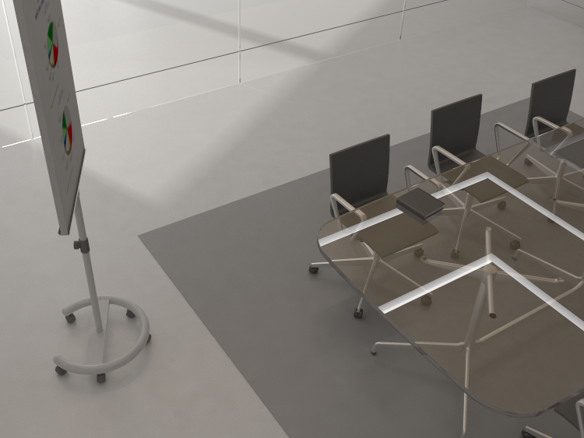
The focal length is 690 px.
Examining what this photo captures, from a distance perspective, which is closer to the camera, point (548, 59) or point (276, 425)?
point (276, 425)

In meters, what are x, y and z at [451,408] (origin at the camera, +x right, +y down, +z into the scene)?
(0.78, 0.94, 3.47)

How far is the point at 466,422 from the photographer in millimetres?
3293

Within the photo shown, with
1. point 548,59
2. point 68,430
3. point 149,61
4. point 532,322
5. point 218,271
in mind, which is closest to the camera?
point 532,322

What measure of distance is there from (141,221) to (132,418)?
156 cm

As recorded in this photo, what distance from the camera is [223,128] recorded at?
5.51 m

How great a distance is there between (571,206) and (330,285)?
138cm

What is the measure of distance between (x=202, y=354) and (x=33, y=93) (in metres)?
1.78

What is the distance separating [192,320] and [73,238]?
1.08 meters

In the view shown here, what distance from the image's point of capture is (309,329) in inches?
151

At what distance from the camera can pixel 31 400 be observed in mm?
3373

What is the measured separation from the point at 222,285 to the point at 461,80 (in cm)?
341

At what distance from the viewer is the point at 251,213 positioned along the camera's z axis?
464 cm

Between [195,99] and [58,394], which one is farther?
[195,99]

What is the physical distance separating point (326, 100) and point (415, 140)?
0.91 meters

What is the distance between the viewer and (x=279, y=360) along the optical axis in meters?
3.65

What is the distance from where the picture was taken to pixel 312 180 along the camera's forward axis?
498 cm

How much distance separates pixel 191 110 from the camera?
5.73 m

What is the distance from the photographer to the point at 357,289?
3.07m

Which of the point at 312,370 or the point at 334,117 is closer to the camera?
the point at 312,370

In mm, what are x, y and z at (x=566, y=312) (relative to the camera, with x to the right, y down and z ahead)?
(1165, 397, 3014)

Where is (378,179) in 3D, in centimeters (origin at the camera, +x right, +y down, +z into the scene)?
(51, -23, 407)

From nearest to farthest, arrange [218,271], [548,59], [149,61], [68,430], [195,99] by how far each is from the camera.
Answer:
[68,430] → [218,271] → [149,61] → [195,99] → [548,59]
